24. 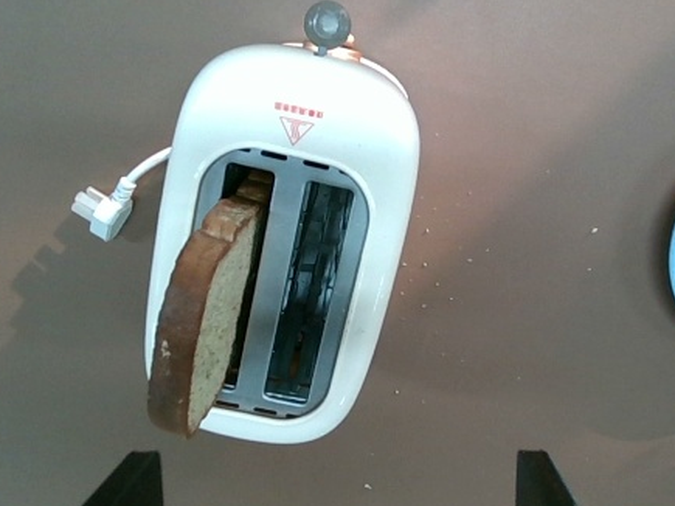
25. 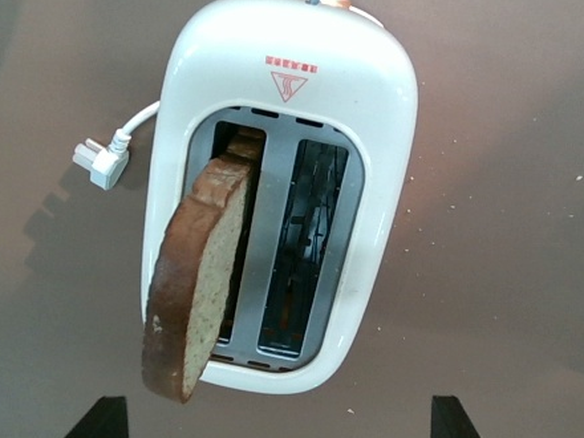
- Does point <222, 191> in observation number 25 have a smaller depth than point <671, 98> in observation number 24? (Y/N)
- Y
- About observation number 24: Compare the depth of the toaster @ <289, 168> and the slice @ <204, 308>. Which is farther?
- the toaster
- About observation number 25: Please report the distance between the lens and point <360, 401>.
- around 50.8 centimeters
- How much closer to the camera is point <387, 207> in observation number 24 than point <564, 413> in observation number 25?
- 18.8 centimeters
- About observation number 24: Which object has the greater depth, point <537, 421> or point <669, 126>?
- point <537, 421>
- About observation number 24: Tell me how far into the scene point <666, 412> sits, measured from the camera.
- around 52.0 centimeters
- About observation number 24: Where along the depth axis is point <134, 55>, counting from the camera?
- around 44.6 centimeters
